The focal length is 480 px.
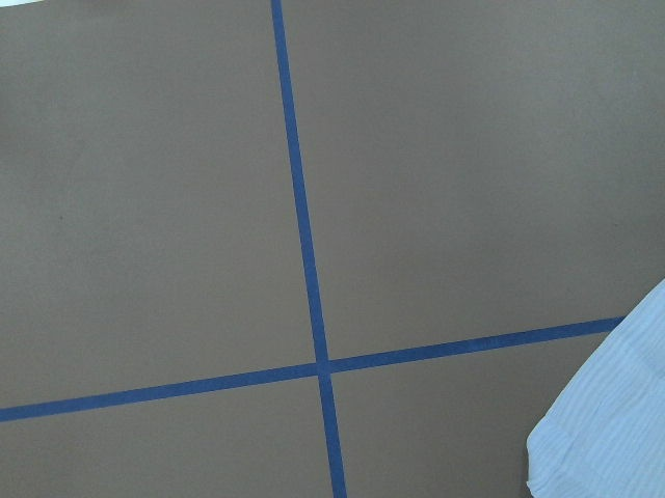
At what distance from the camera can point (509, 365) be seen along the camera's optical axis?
0.377 metres

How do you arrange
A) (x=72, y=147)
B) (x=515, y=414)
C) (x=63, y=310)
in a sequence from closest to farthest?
(x=515, y=414) → (x=63, y=310) → (x=72, y=147)

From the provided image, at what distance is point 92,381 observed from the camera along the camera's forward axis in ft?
1.264

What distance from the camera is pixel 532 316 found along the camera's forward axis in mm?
386

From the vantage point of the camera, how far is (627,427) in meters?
0.359

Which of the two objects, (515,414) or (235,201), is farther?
(235,201)

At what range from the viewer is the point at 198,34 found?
46.8cm

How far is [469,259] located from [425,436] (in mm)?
144

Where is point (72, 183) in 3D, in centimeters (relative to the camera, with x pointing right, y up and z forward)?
(-23.3, 6.2, 43.1)

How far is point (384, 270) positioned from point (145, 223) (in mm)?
210

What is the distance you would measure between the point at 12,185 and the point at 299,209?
0.855 feet

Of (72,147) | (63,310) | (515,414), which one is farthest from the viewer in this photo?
(72,147)

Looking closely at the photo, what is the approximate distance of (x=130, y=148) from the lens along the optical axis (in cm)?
43.8

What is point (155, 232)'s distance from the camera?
0.416 metres

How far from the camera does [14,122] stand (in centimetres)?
45.0

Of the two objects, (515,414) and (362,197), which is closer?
(515,414)

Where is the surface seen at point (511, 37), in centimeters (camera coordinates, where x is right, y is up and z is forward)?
(16.8, 20.2, 45.4)

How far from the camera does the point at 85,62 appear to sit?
18.28 inches

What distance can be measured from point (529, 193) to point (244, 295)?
0.256 metres

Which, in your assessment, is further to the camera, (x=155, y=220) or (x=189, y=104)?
(x=189, y=104)

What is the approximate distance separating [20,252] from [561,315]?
0.456 m

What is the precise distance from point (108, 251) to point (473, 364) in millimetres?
316

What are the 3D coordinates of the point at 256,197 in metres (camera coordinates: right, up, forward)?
(-0.067, 0.047, 0.421)
